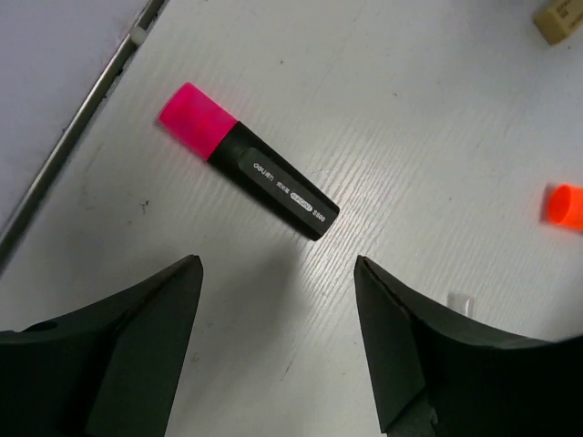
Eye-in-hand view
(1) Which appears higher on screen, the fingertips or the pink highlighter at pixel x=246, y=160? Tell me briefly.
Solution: The pink highlighter at pixel x=246, y=160 is higher in the shot.
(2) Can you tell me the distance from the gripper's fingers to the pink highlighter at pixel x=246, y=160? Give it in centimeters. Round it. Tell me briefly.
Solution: Right now, the pink highlighter at pixel x=246, y=160 is 6 centimetres from the gripper tips.
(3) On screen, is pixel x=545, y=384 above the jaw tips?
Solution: No.
